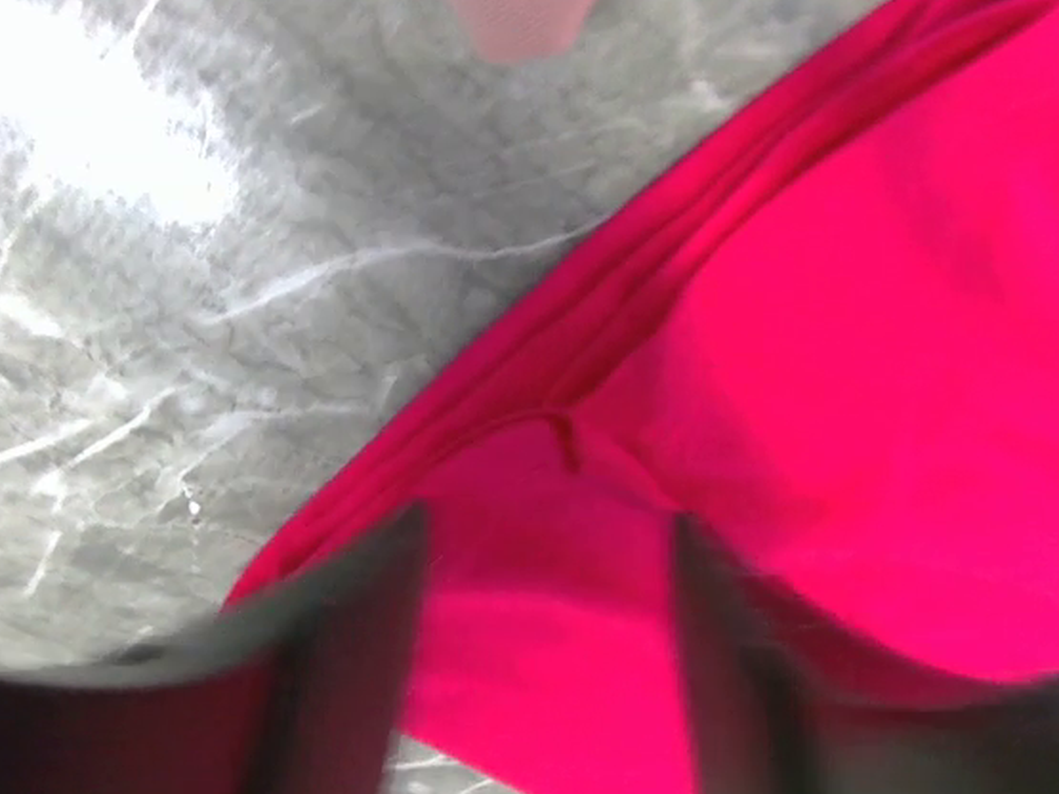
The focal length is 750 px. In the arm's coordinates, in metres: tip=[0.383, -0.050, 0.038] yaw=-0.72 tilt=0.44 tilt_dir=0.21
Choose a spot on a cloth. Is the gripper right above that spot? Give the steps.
Cloth: pixel (878, 338)
Going straight down, the gripper lands at: (526, 465)
Offset right in the picture ≈ 0.082 m
Offset up in the picture ≈ 0.023 m
Picture right, in the arm's axes = (cos(yaw), sin(yaw)) = (cos(-0.72), sin(-0.72)) = (0.752, -0.659)
Picture up, in the arm's axes = (-sin(yaw), cos(yaw)) = (0.659, 0.752)
Move = offset right * picture right + offset up * picture up = 0.082 * (0.752, -0.659) + 0.023 * (0.659, 0.752) = (0.077, -0.037) m
New position = tip + move = (0.383, -0.050) + (0.077, -0.037) = (0.460, -0.087) m
Length of the move = sqrt(0.077^2 + (-0.037)^2) = 0.085 m
Lined up (within 0.02 m)? 0.085 >= 0.02, so no
